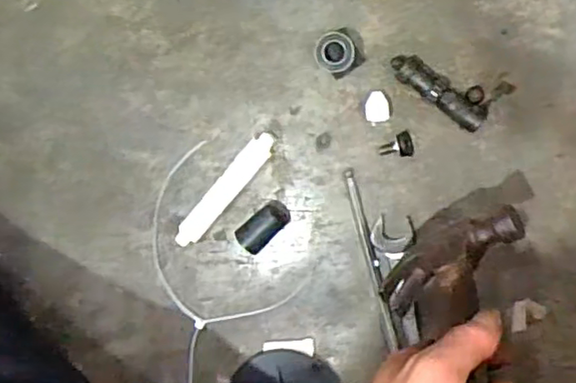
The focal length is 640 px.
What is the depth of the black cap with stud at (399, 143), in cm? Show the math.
Edges: (378, 147), (414, 147)
Physical span ≈ 2.9 cm
Apparent span = 414 − 378 = 36 px
Distance from the camera = focal length × physical span ÷ apparent span = 640 × 2.9 ÷ 36 = 51.6 cm
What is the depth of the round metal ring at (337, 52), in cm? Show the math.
Edges: (335, 30), (335, 74)
Physical span ≈ 3.5 cm
Apparent span = 74 − 30 = 44 px
Distance from the camera = focal length × physical span ÷ apparent span = 640 × 3.5 ÷ 44 = 50.9 cm
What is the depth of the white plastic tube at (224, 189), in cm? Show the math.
Edges: (271, 134), (179, 245)
Physical span ≈ 12.3 cm
Apparent span = √((271 − 179)² + (245 − 134)²) = 144 px
Distance from the camera = focal length × physical span ÷ apparent span = 640 × 12.3 ÷ 144 = 54.7 cm
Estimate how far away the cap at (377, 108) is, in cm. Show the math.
Edges: (377, 90), (377, 123)
Physical span ≈ 2.7 cm
Apparent span = 123 − 90 = 33 px
Distance from the camera = focal length × physical span ÷ apparent span = 640 × 2.7 ÷ 33 = 52.4 cm
